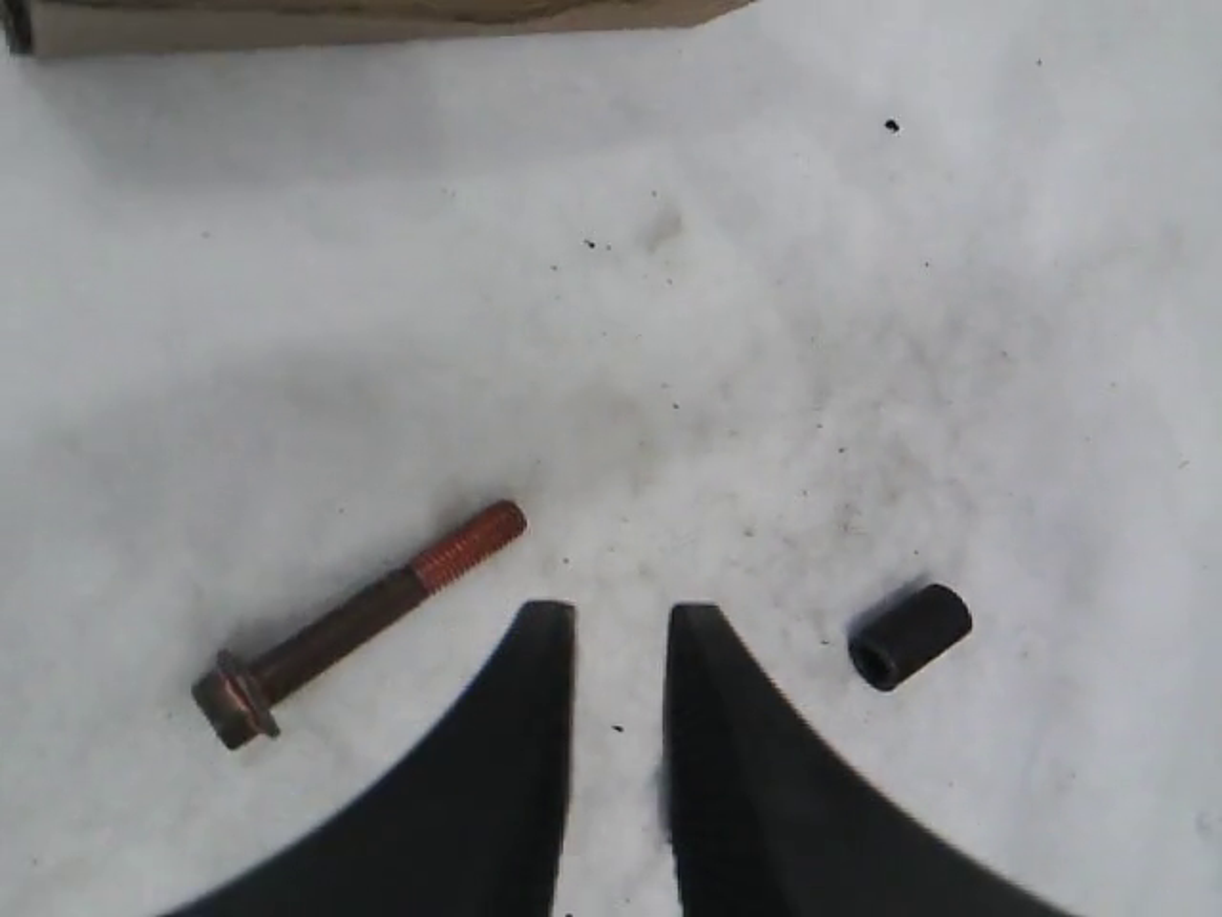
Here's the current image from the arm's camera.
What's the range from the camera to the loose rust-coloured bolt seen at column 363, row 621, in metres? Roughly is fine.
Somewhere near 0.19 metres.
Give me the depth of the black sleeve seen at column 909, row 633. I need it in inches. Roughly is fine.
The camera is 11 inches from the black sleeve seen at column 909, row 633.
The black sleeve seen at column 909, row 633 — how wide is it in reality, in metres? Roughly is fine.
0.02 metres
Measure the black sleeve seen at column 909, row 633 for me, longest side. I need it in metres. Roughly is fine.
I'd guess 0.04 metres.
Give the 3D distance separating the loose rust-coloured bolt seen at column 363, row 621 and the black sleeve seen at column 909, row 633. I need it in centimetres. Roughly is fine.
16 centimetres
